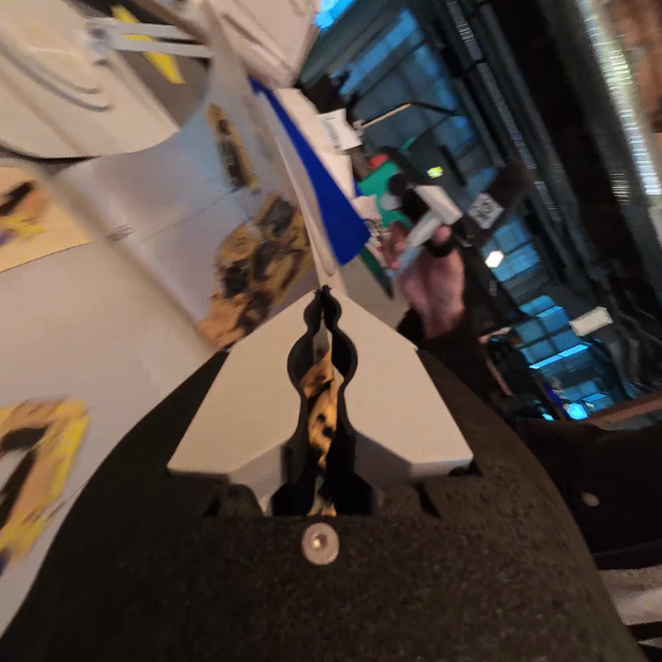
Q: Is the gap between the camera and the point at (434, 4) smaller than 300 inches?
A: yes
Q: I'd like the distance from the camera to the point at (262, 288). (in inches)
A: 8.5 inches
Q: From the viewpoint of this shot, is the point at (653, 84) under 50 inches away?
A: no
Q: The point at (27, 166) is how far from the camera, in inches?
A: 7.5 inches
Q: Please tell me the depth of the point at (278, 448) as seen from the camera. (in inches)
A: 2.7 inches
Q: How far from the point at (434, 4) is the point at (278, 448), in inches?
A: 273.6 inches
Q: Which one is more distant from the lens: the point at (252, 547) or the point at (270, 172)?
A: the point at (270, 172)
